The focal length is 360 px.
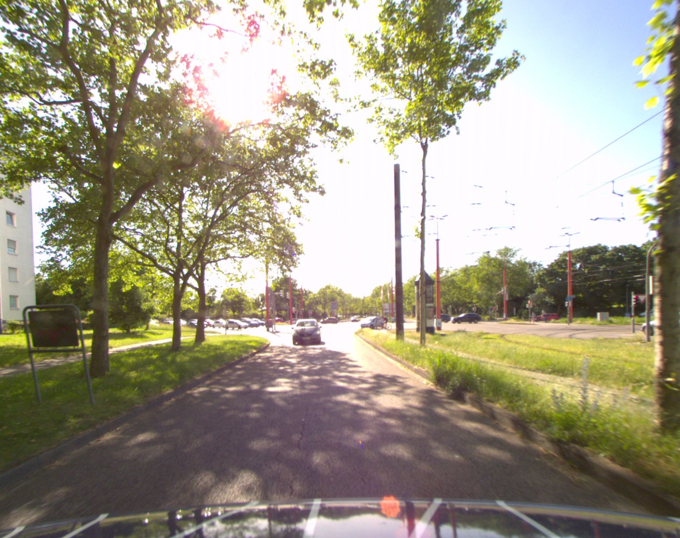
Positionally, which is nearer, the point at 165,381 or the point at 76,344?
the point at 76,344

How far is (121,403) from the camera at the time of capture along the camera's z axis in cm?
613

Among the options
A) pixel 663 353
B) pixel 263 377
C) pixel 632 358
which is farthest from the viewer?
pixel 632 358

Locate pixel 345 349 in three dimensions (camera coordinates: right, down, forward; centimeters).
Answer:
(25, 427, 1841)

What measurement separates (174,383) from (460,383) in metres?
6.49

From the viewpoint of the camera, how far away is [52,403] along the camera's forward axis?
612 cm

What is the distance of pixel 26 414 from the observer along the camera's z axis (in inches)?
213

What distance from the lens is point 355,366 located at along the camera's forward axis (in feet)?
38.7

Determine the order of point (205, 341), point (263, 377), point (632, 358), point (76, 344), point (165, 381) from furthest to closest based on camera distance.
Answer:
point (205, 341) > point (632, 358) > point (263, 377) > point (165, 381) > point (76, 344)

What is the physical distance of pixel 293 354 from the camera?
16.3 m

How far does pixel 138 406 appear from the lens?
234 inches

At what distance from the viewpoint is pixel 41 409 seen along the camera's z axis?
557cm

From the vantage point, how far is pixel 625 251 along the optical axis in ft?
222

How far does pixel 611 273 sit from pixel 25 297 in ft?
281

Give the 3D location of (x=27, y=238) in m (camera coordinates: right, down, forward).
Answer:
(-32.93, -3.20, 36.29)

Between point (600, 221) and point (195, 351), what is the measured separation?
18.8 metres

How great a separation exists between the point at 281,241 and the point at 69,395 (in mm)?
16229

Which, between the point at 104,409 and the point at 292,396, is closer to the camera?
the point at 104,409

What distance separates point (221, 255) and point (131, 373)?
1624 centimetres

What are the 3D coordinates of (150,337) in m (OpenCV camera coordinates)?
(-16.97, 6.07, 30.21)

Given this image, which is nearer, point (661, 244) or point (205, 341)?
point (661, 244)

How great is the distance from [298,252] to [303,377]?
13167mm

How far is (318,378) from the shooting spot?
9.66 m
